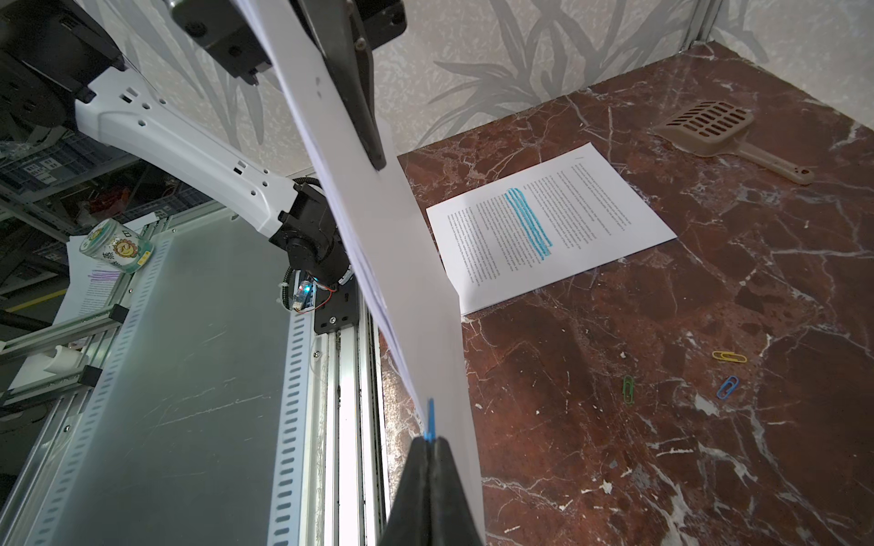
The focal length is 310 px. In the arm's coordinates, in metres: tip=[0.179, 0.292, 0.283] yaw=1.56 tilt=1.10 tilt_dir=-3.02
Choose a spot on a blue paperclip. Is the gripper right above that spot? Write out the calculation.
Blue paperclip: pixel (430, 418)
Going straight down, the gripper lands at: (496, 491)
Error right in the image ≈ 0.000 m
Error up in the image ≈ 0.009 m
Image right, in the arm's axes = (cos(yaw), sin(yaw)) = (cos(1.56), sin(1.56)) = (0.011, 1.000)
Image up, in the arm's axes = (-sin(yaw), cos(yaw)) = (-1.000, 0.011)
Move = error right × image right + error up × image up = 0.000 × (0.011, 1.000) + 0.009 × (-1.000, 0.011) = (-0.009, 0.000) m
Goal = tip + move = (0.179, 0.292) + (-0.009, 0.000) = (0.170, 0.292) m
Distance to move = √((-0.009)² + 0.000²) = 0.009 m
Lined up (within 0.02 m)? 0.009 < 0.02, so yes
